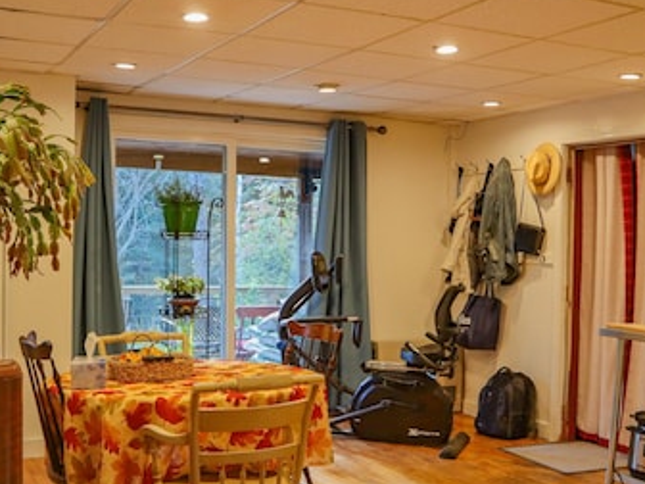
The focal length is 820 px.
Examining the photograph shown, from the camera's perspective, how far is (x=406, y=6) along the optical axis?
11.4ft

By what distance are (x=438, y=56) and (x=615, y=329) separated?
183cm

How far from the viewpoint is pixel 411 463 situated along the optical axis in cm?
506

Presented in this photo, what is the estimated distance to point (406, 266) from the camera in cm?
682

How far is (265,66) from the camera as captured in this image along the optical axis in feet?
15.6

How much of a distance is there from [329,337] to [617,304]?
238 centimetres

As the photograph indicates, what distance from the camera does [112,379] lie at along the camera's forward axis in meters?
3.32

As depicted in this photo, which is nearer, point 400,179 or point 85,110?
point 85,110

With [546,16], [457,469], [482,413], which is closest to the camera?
[546,16]

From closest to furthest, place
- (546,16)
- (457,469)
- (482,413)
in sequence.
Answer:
1. (546,16)
2. (457,469)
3. (482,413)

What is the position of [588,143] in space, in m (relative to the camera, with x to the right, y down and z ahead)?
(1.83, -0.68, 5.74)

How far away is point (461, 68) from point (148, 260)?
2.64m

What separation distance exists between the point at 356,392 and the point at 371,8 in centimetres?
316

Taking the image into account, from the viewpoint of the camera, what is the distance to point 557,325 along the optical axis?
5.90m

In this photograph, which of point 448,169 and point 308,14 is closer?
point 308,14

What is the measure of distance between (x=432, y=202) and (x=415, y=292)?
2.52 feet

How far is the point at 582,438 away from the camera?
5881 mm

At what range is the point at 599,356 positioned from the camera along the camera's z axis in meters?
5.77

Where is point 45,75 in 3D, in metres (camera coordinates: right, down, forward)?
(-1.70, -1.02, 5.04)

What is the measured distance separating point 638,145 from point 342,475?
9.57ft

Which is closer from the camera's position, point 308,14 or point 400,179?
point 308,14

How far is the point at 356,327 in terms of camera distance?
246 inches

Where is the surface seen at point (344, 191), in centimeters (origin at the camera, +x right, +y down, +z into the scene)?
(17, -40, 643)
